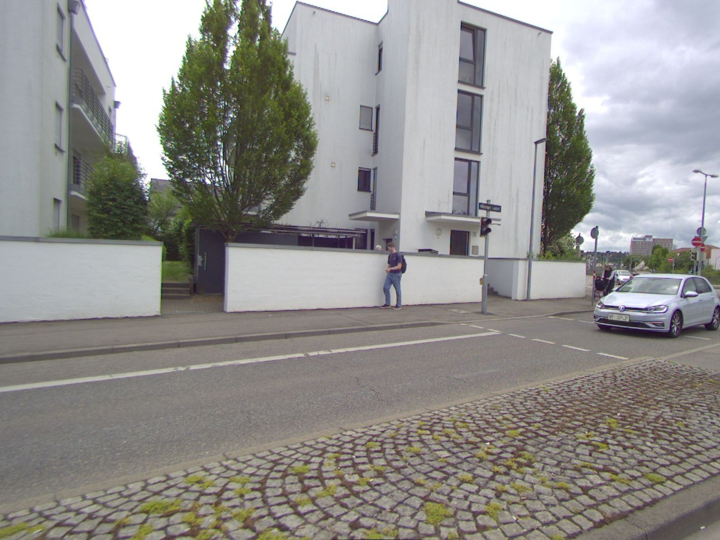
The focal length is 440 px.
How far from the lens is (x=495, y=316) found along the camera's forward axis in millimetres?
12516

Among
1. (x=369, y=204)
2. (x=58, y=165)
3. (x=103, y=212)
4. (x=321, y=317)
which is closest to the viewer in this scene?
(x=321, y=317)

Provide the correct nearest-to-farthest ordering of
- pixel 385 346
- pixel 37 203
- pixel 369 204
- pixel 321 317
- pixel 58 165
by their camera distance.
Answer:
pixel 385 346 < pixel 321 317 < pixel 37 203 < pixel 58 165 < pixel 369 204

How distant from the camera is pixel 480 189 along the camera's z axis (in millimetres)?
20115

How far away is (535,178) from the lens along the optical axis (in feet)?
69.7

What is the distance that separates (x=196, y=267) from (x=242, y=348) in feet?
25.4

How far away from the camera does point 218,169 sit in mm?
13238

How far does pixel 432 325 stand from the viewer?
1036 cm

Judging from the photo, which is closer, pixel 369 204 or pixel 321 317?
pixel 321 317

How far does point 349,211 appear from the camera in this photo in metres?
19.6

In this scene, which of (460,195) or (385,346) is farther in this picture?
(460,195)

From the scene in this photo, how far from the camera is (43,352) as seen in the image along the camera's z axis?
6.78 m

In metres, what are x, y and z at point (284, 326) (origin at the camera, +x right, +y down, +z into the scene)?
(-1.54, 1.11, 9.12)

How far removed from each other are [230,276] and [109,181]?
4135 millimetres

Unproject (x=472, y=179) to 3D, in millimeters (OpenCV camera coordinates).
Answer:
(5741, -4412, 22347)

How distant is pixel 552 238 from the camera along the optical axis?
28.2 metres

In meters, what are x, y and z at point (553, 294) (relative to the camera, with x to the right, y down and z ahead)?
(8.15, 1.01, 18.27)

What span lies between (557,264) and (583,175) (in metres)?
5.94

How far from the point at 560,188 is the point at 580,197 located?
3.88ft

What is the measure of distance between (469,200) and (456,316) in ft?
39.5

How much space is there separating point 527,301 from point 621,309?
4.98 metres

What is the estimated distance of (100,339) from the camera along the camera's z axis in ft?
24.4

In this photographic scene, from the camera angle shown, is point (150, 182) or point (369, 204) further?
point (369, 204)
